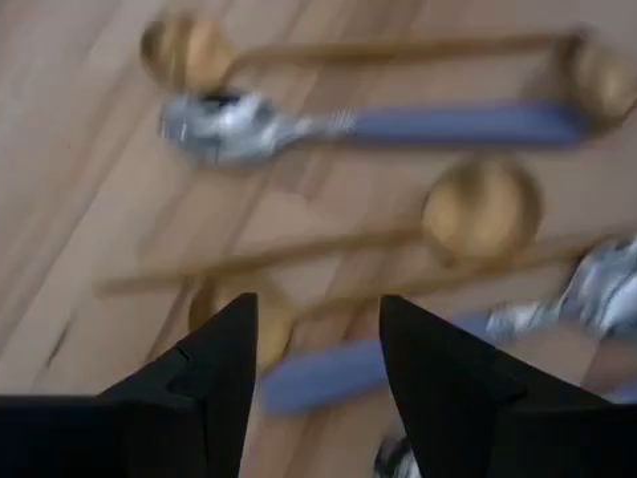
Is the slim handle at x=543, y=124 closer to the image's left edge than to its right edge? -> no
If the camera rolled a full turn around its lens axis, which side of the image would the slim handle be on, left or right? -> right
